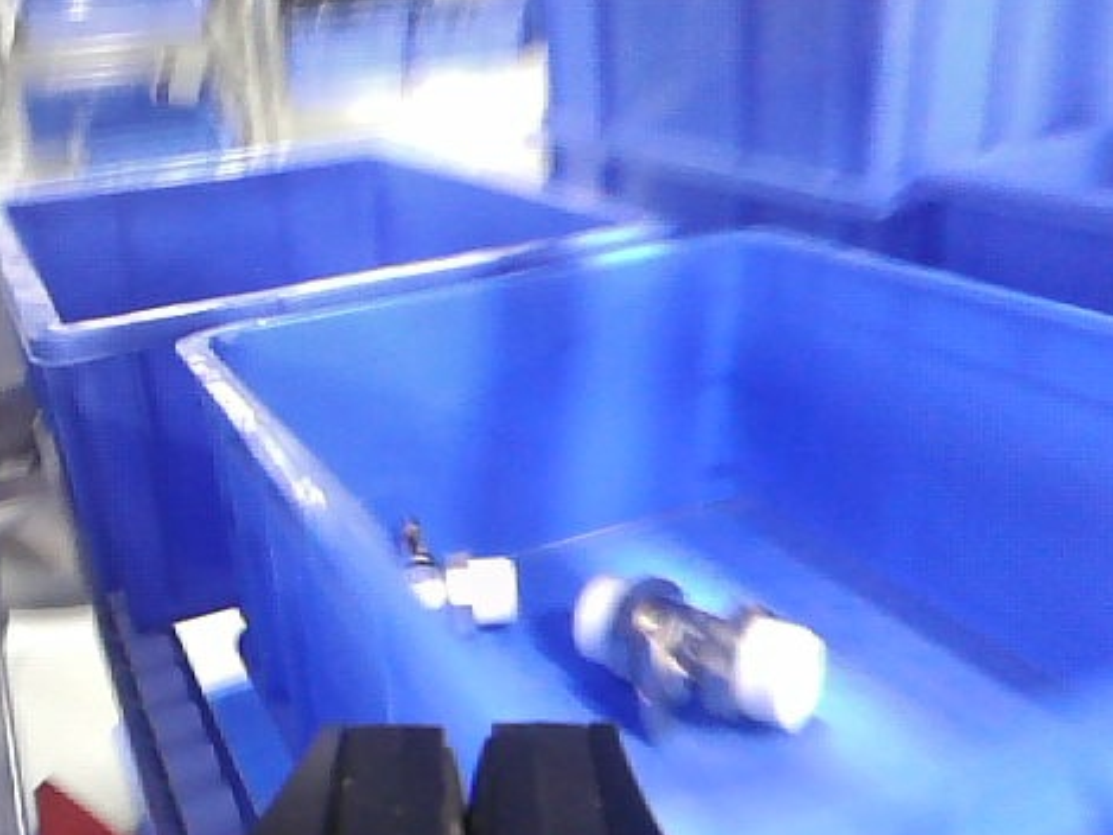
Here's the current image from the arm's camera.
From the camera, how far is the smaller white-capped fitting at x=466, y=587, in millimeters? 560 mm
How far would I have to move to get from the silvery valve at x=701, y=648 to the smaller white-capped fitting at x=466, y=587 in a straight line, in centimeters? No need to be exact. 13 cm
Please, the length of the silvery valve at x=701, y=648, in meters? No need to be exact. 0.11 m
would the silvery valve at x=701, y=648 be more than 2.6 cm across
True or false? True
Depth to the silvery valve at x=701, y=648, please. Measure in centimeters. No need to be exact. 48 cm
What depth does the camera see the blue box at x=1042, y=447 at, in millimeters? 475 mm
